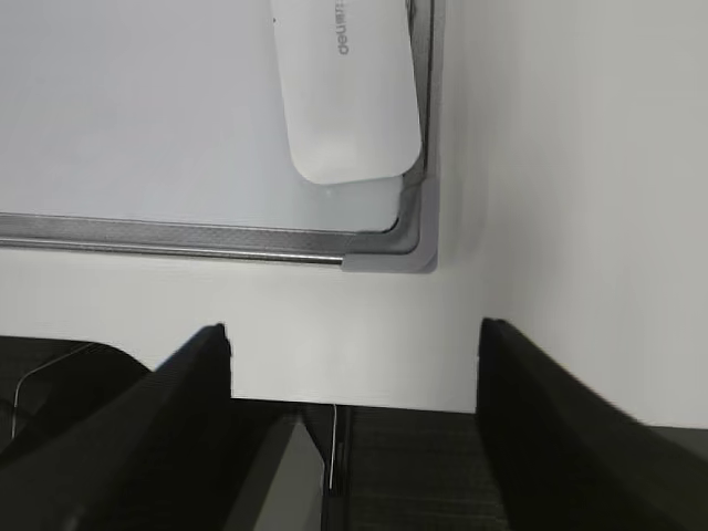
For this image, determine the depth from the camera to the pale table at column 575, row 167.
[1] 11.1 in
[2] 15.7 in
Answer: [1] 11.1 in
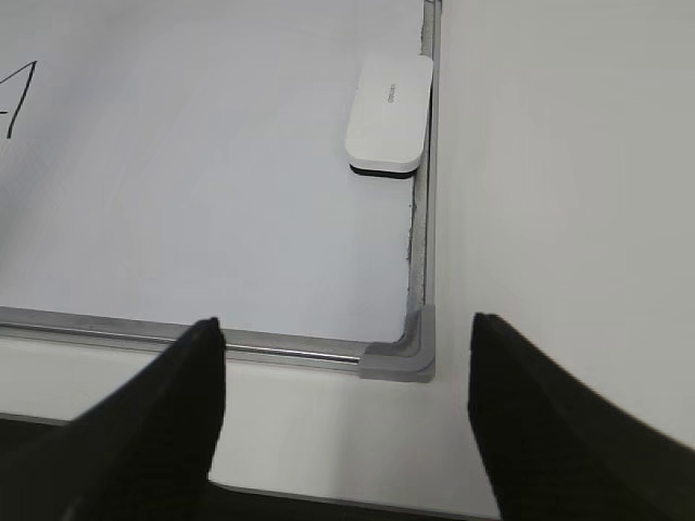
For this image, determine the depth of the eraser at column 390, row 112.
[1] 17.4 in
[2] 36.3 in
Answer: [1] 17.4 in
